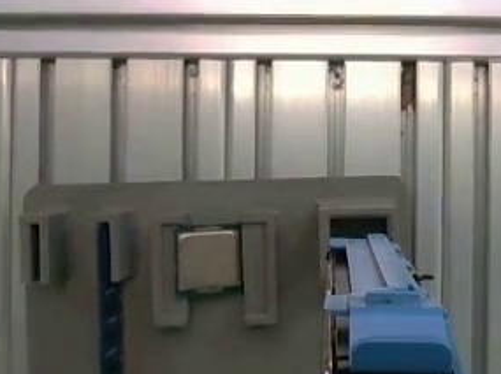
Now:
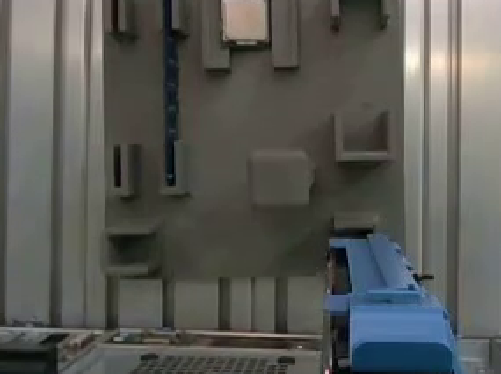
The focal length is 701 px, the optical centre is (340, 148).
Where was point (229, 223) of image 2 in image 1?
out of view
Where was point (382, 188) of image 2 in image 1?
out of view
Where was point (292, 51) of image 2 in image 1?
[270, 303]
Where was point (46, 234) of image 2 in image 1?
out of view
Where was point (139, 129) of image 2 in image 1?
out of view
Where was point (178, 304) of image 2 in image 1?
out of view
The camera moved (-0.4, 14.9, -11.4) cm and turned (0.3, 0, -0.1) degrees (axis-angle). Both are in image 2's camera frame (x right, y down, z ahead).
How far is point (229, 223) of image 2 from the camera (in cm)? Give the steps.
Same point in image 1: out of view, so can't triangulate
Estimated depth ~ 48.4 cm
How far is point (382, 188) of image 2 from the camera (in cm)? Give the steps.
Same point in image 1: out of view, so can't triangulate
Estimated depth ~ 48.7 cm
